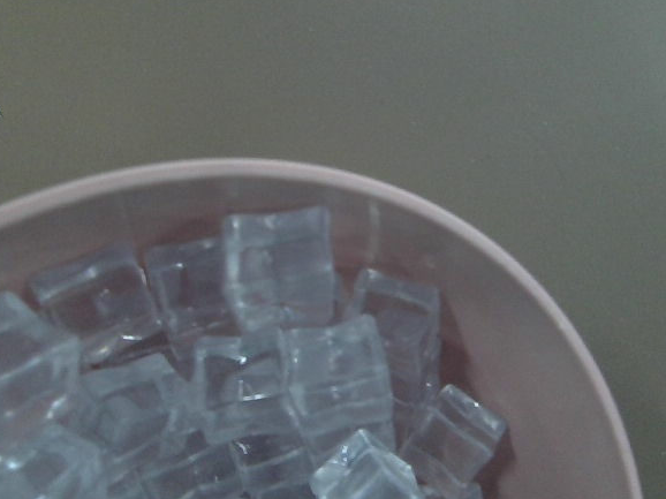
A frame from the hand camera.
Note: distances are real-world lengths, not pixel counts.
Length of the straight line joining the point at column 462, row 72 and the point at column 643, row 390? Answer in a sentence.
distance from the point at column 462, row 72 to the point at column 643, row 390 is roughly 159 mm
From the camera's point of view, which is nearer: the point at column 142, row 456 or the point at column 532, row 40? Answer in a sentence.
Between the point at column 142, row 456 and the point at column 532, row 40, the one that comes first in depth is the point at column 142, row 456.
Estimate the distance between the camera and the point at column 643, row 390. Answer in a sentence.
Looking through the camera, the point at column 643, row 390 is about 233 mm away.
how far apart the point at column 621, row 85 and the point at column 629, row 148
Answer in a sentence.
Going straight from the point at column 621, row 85 to the point at column 629, row 148 covers 28 mm.
